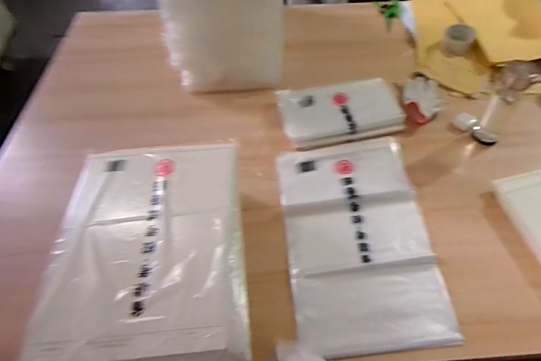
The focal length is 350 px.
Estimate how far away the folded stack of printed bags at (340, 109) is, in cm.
93.3
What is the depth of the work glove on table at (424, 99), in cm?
95.1
